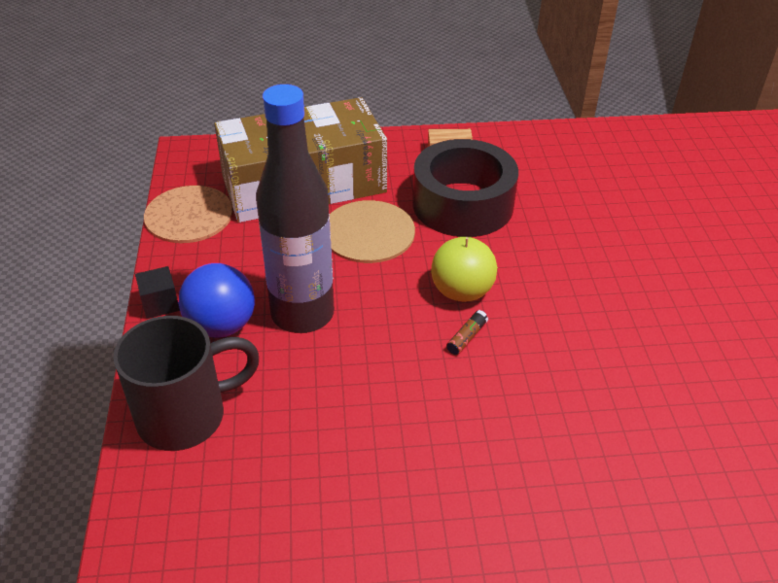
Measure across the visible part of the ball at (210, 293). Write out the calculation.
Physical size ~ 6.5 cm
Opposite edges: (187, 276), (247, 321)
Size in the image = sqrt((247 - 187)**2 + (321 - 276)**2) = 75 px
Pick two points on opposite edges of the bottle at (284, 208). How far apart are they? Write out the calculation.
Physical size ~ 5.7 cm
Opposite edges: (258, 210), (328, 206)
Size in the image = sqrt((328 - 258)**2 + (210 - 206)**2) = 70 px
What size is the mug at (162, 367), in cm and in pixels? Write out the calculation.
Physical size ~ 10.0 cm
Opposite edges: (119, 339), (223, 408)
Size in the image = sqrt((223 - 119)**2 + (408 - 339)**2) = 125 px
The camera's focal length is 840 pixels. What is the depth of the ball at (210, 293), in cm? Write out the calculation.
Distance from the camera = focal length * physical size / size in the image = 840 * 6.5 / 75 = 72.8 cm
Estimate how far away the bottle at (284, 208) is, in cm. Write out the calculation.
Distance from the camera = focal length * physical size / size in the image = 840 * 5.7 / 70 = 68.4 cm
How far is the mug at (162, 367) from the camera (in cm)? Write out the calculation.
Distance from the camera = focal length * physical size / size in the image = 840 * 10.0 / 125 = 67.2 cm
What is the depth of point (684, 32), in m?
2.47
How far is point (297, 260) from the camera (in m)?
0.71
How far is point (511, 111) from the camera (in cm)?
215.7
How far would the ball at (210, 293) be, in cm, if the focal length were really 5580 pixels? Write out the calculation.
Distance from the camera = focal length * physical size / size in the image = 5580 * 6.5 / 75 = 483.6 cm
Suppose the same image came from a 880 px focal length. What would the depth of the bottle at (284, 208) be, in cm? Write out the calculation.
Distance from the camera = focal length * physical size / size in the image = 880 * 5.7 / 70 = 71.7 cm
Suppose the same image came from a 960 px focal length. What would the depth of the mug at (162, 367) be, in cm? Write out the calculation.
Distance from the camera = focal length * physical size / size in the image = 960 * 10.0 / 125 = 76.8 cm
